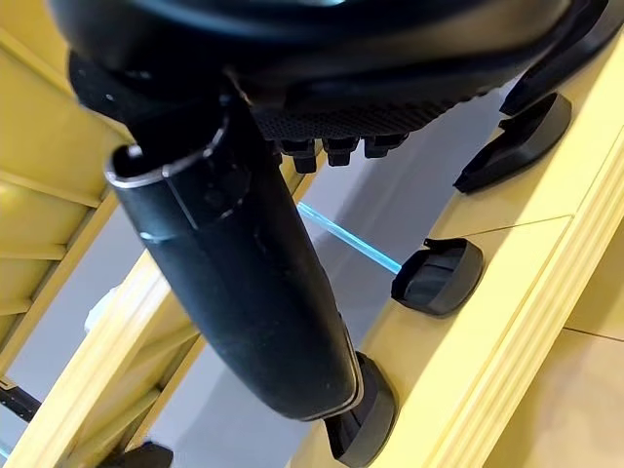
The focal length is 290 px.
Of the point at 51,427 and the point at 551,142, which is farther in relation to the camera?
the point at 551,142

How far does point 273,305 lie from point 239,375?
0.024 metres

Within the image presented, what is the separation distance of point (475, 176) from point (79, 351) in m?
0.708

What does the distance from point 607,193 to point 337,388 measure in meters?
0.424

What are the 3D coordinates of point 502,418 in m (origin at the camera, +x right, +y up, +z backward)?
(0.198, -0.182, -0.300)

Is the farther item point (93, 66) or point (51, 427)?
point (51, 427)

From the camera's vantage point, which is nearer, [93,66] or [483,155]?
[93,66]

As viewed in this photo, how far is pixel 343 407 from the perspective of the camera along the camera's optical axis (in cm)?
9.4

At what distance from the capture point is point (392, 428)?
417mm

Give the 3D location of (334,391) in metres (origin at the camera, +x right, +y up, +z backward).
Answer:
(0.007, -0.044, -0.086)

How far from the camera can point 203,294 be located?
0.203ft

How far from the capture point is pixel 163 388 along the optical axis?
0.710m

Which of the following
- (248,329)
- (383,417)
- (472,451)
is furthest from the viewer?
(383,417)

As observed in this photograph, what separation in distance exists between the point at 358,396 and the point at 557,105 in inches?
23.24

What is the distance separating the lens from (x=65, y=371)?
0.307 metres

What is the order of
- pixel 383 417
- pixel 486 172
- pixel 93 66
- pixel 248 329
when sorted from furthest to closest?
pixel 486 172
pixel 383 417
pixel 248 329
pixel 93 66

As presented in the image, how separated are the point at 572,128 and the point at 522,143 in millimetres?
66

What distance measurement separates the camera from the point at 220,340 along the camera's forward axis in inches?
2.67

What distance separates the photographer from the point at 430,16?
0.042m

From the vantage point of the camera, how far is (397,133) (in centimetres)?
7.0

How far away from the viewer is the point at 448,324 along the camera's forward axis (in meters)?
0.439

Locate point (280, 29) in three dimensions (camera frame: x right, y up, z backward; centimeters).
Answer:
(-0.4, 2.9, -4.0)

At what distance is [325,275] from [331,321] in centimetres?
1.2
